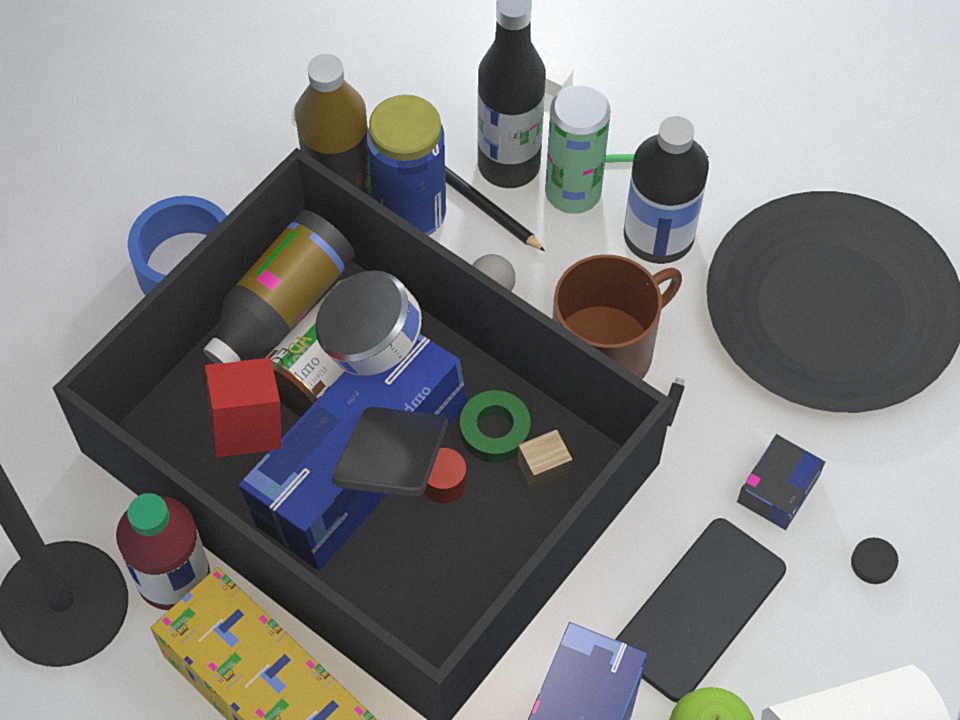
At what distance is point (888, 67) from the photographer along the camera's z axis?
1731 mm

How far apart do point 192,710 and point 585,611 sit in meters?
0.329

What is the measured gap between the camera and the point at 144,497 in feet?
4.477

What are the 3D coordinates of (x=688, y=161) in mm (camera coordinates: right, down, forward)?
(178, -170, 1513)

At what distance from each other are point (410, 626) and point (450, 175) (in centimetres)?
44.1

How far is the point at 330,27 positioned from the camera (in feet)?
5.751

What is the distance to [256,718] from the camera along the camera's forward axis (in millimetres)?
1346

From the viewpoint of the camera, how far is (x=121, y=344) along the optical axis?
1.462 metres

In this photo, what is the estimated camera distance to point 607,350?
1485 millimetres

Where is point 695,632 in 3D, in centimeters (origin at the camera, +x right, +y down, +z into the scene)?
(17.6, 22.3, 144.6)

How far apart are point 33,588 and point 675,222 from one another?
63.1 cm

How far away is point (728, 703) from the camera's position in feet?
4.475

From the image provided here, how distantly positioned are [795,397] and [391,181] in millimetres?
399

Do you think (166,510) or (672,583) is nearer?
(166,510)

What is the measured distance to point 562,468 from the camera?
149.4 cm

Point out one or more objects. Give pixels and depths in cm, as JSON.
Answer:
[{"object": "cube", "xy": [558, 77], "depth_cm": 169.6}, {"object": "plug", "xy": [677, 396], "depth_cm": 155.1}]

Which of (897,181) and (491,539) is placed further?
(897,181)
